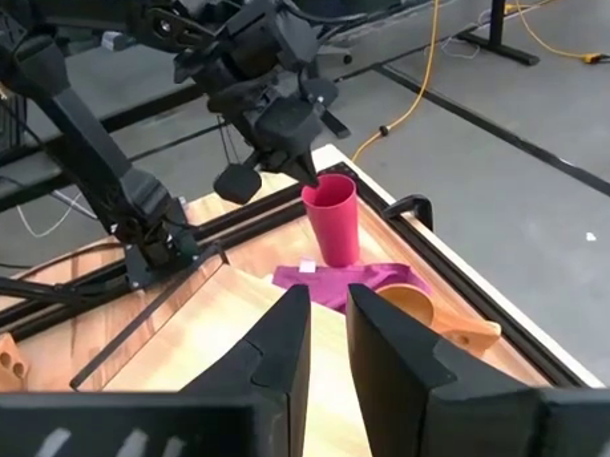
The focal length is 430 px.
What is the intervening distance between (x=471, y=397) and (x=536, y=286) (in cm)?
176.4

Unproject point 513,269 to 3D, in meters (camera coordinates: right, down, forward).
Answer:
(0.800, 0.156, 1.678)

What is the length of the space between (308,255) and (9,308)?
1.714 feet

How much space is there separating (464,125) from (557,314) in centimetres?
132.6

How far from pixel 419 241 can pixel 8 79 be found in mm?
601

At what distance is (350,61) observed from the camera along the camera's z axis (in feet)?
11.33

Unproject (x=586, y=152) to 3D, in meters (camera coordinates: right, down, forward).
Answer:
(1.375, -0.373, 2.135)

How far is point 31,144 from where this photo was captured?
994 mm

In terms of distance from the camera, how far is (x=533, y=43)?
315.4 cm

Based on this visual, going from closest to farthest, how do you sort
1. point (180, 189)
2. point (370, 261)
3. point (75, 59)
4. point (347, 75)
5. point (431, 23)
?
point (370, 261), point (75, 59), point (180, 189), point (347, 75), point (431, 23)

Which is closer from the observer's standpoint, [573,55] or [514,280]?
[514,280]

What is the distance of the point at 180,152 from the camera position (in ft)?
9.43

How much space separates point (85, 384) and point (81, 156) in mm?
346

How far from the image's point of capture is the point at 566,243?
1729 mm

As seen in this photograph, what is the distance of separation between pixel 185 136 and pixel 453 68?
76.95 inches

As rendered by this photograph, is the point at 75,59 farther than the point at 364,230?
Yes

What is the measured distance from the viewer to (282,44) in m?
0.44

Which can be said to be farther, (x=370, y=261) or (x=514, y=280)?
(x=514, y=280)

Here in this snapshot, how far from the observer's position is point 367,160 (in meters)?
2.40

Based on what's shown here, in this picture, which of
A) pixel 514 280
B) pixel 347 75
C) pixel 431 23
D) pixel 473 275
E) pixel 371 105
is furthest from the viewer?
pixel 431 23

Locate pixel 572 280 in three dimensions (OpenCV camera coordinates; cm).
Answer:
(97.4, 19.2, 159.6)

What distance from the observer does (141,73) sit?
115.4 centimetres

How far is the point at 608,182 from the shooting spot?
1948 mm
